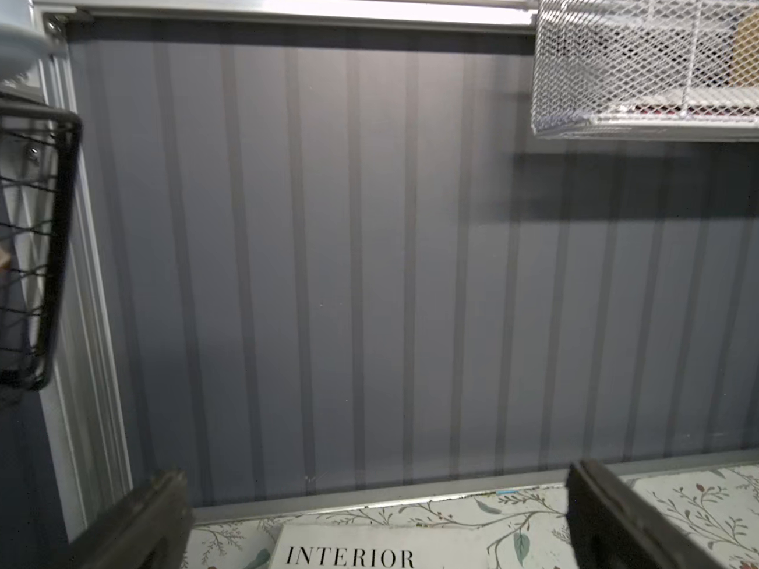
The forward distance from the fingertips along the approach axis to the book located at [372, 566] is 4.0 in.
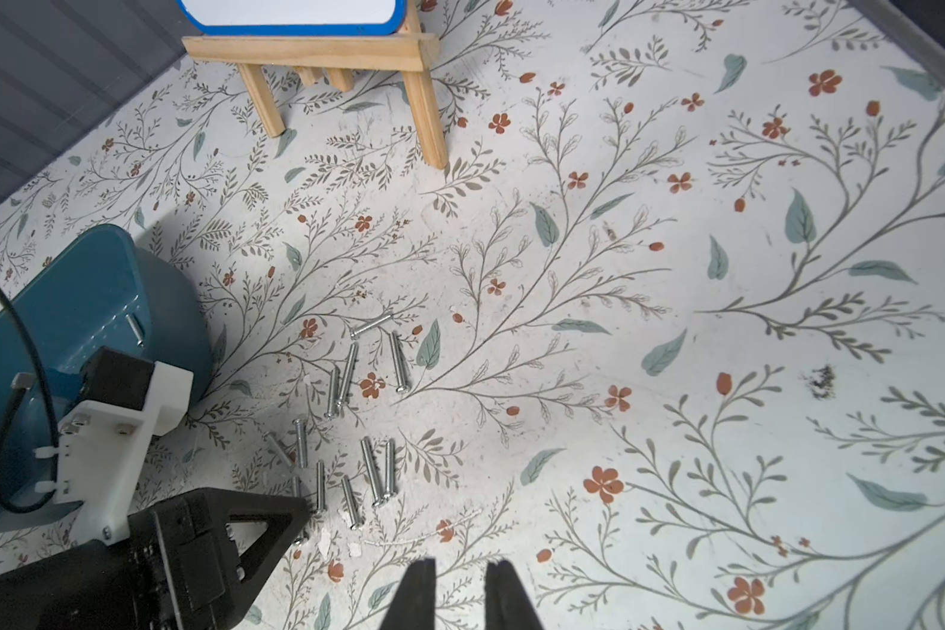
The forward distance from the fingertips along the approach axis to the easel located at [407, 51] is 8.6 in.
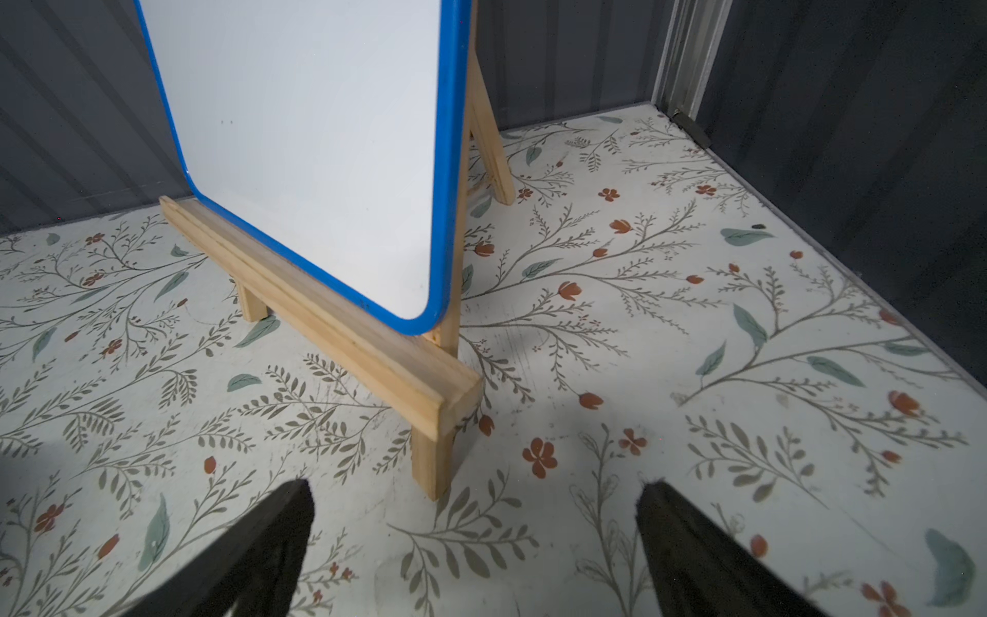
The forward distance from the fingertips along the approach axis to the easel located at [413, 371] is 1.0 in.
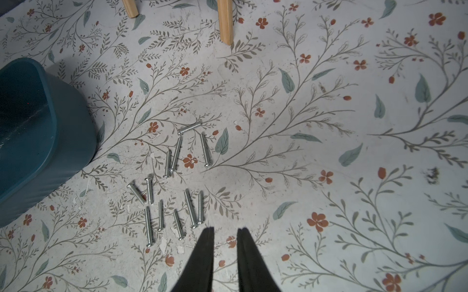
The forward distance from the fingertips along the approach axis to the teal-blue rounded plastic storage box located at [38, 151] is 6.9 in.
